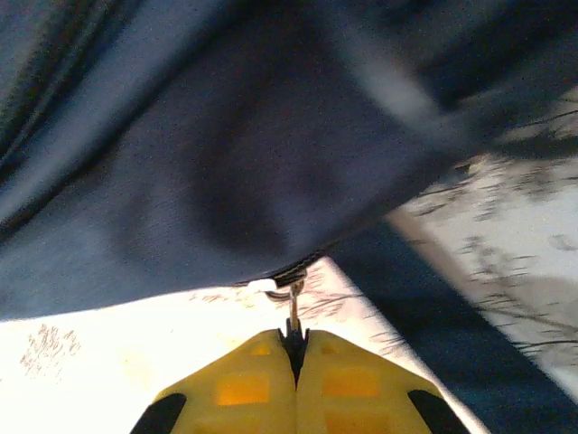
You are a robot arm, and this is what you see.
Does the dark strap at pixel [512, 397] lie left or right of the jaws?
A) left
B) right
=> B
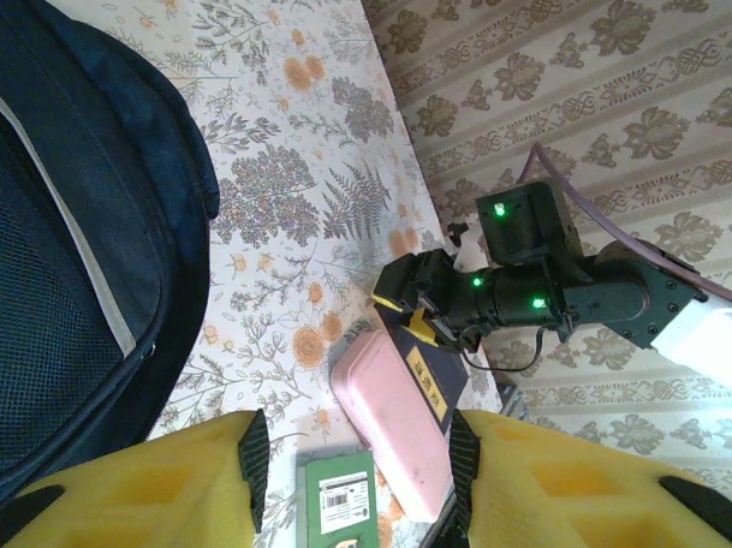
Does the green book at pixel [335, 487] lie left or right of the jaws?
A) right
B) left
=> B
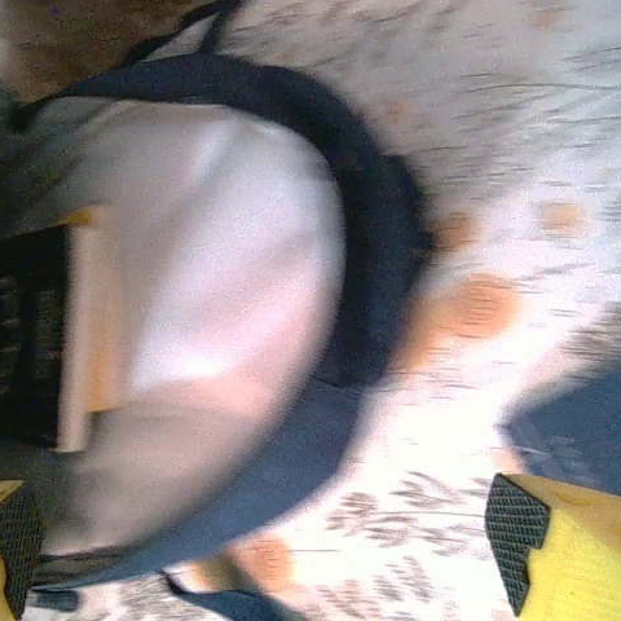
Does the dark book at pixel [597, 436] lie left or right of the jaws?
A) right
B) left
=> A
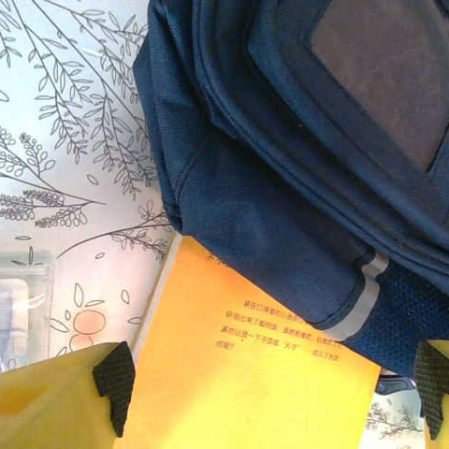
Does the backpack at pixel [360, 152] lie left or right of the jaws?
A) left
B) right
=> B
